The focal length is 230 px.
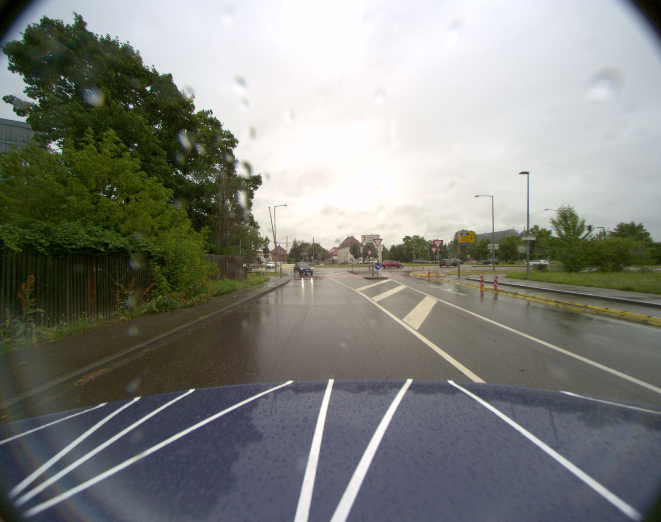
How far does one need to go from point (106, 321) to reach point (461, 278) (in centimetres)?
2465

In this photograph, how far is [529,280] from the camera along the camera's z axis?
53.1 ft

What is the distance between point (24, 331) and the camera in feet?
14.8

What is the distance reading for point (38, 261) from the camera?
4768 millimetres

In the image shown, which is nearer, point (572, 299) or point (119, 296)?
point (119, 296)

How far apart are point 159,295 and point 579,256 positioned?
29070 millimetres

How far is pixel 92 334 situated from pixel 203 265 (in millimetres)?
4804

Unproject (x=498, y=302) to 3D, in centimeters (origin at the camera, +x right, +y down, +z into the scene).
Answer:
(846, 198, 1176)

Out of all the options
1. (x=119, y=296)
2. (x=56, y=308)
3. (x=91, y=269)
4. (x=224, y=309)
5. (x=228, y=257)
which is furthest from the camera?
(x=228, y=257)

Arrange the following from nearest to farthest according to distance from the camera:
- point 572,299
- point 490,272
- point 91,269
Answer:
point 91,269
point 572,299
point 490,272

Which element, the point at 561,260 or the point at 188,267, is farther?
the point at 561,260

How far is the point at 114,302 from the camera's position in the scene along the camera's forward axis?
655cm

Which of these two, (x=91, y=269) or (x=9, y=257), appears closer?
(x=9, y=257)

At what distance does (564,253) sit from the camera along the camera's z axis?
19547 millimetres

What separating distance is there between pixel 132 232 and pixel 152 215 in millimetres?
1214

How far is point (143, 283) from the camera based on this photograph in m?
7.61

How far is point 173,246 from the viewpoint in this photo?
8.57 meters

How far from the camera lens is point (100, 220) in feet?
26.0

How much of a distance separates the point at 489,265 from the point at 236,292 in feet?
161

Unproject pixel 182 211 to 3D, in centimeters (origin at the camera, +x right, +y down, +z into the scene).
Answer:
(-757, -266, 1179)

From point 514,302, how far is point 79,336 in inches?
537

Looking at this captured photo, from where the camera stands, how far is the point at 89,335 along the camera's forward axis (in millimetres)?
5402

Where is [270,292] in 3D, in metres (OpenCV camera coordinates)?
(-3.55, 1.70, 13.54)
